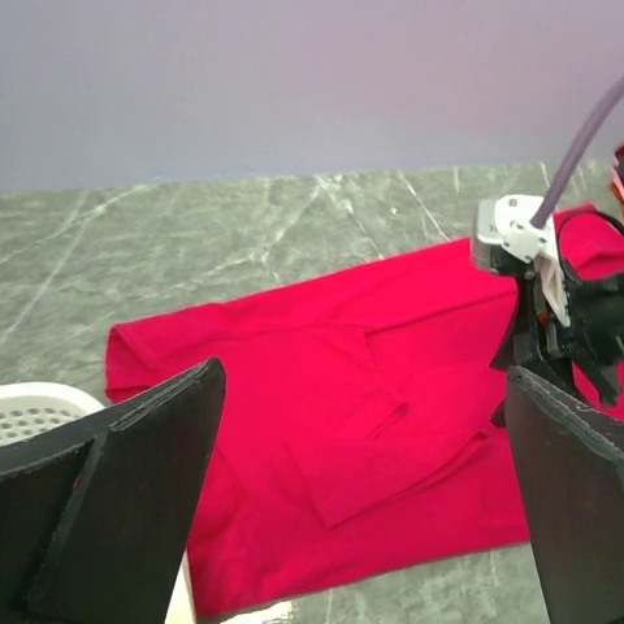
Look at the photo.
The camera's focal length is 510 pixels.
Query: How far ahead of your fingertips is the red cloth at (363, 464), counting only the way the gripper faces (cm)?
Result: 10.5 cm
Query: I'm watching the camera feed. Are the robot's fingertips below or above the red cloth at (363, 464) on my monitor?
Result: above
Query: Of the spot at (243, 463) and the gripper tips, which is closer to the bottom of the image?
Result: the spot at (243, 463)
